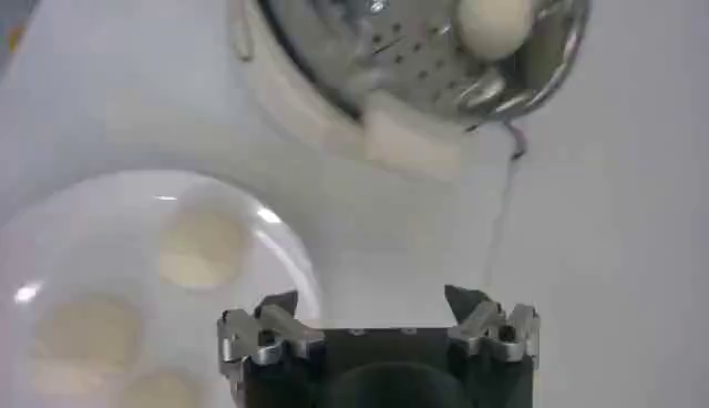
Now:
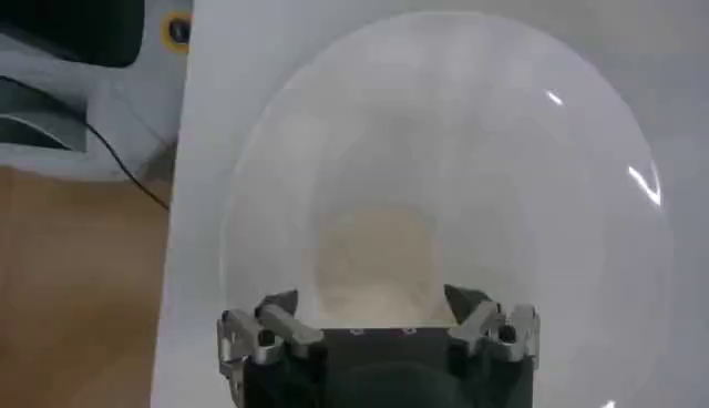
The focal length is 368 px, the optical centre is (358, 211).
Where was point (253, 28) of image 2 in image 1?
[27, 144]
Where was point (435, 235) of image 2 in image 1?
[146, 327]
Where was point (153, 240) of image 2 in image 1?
out of view
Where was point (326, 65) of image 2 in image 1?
[75, 193]
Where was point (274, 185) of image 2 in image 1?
[0, 274]
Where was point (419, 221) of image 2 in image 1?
[134, 314]
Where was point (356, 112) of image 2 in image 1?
[98, 228]
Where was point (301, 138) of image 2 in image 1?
[40, 240]
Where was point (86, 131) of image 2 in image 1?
out of view
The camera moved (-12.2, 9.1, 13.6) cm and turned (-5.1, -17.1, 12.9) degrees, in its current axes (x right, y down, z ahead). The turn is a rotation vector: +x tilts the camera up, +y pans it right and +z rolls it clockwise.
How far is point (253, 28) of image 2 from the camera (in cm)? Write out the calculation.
In image 1: (27, 144)
Lens distortion: small
Corrected for the turn = (27, 144) rotated by (5.1, 17.1, -12.9) degrees = (176, 177)
Shift in y = 177 − 28 = 149 px
Pixels from centre = 177 − 211 = -34 px
Depth = (focal length × move down − pixels from centre × move ahead) / shift = (368 × 9.1 − (-34) × 13.6) / 149 = (3348.8 − (-462.4)) / 149 = 3811.2 / 149 = 25.6 cm
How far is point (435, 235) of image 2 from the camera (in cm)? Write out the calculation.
In image 1: (146, 327)
Lens distortion: small
Corrected for the turn = (146, 327) rotated by (5.1, 17.1, -12.9) degrees = (299, 309)
Shift in x = 299 − 435 = -136 px
Pixels from centre = 299 − 358 = -59 px
Depth = (focal length × move right − pixels from centre × move ahead) / shift = (368 × (-12.2) − (-59) × 13.6) / (-136) = (-4489.6 − (-802.4)) / (-136) = -3687.2 / (-136) = 27.1 cm
